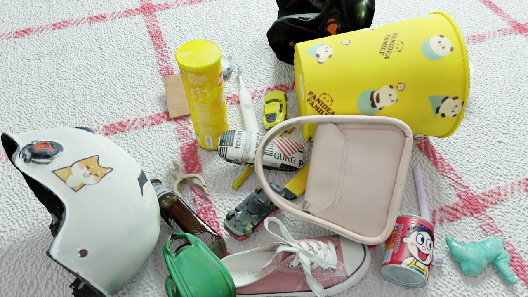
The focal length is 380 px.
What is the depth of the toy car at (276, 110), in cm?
77.4
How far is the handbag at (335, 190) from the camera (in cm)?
59.5
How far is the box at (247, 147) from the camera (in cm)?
68.7
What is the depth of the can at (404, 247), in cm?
57.9
